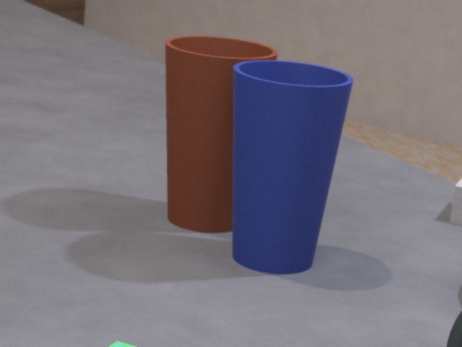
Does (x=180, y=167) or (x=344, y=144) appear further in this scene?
(x=344, y=144)

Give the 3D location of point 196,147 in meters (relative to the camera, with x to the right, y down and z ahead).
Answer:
(-0.020, -0.015, 0.688)

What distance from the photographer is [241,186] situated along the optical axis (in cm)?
64.6

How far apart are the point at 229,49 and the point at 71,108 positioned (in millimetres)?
274

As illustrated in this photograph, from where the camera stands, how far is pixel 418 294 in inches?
25.32

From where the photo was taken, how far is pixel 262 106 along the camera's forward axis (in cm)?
62.1

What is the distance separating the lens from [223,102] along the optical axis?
2.219 ft

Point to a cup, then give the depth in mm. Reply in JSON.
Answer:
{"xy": [284, 160], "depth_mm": 627}

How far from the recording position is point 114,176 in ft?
2.625

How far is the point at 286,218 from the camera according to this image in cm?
64.0

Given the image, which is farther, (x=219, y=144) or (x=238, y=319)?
(x=219, y=144)

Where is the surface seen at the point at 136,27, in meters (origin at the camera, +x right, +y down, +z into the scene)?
(-0.384, -0.591, 4.748)

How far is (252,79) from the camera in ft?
2.035

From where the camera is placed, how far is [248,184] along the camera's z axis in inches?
25.22

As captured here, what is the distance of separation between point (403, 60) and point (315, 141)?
355.5 cm

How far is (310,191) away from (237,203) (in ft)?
0.140

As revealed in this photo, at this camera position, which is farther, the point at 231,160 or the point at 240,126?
the point at 231,160

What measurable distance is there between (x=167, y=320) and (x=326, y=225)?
7.55 inches
